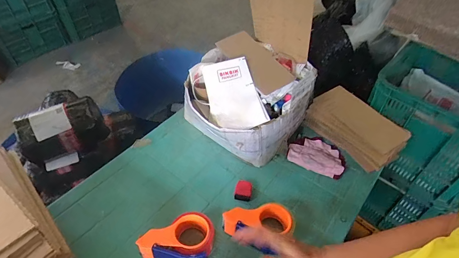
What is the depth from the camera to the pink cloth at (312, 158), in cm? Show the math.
Edges: (288, 145), (346, 166)
Real span across the view ≈ 18.3 cm
Span in the image = √((346 − 288)² + (166 − 145)²) = 62 px
Focal length ≈ 290 px
Depth = focal length × real span / span in the image = 290 × 18.3 / 62 = 85.6 cm
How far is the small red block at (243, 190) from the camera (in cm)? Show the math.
Edges: (243, 180), (243, 201)
Real span across the view ≈ 5.6 cm
Span in the image = 201 − 180 = 21 px
Depth = focal length × real span / span in the image = 290 × 5.6 / 21 = 77.3 cm
